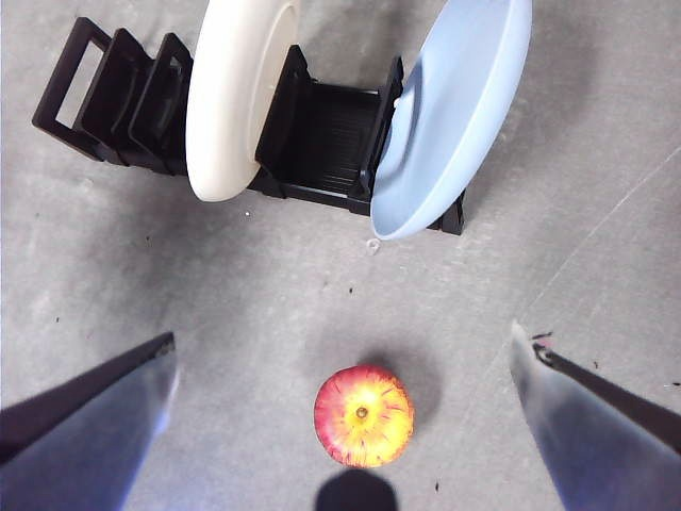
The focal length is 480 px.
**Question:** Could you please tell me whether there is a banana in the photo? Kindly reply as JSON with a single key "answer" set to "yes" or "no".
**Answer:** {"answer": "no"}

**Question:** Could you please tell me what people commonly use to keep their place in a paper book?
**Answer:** A bookmark

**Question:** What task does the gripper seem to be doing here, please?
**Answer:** Reaching to pick up fruit

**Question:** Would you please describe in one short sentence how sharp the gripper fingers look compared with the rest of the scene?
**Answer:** The gripper fingers look blurry, while the rest of the scene is fairly clear.

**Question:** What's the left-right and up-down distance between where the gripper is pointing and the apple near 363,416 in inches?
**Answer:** Right 0.4 in; down 5.9 in.

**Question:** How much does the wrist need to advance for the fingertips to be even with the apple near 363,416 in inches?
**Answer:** 5.9 in.

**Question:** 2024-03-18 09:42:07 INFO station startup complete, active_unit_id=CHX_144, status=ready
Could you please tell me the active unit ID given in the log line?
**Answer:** CHX_144

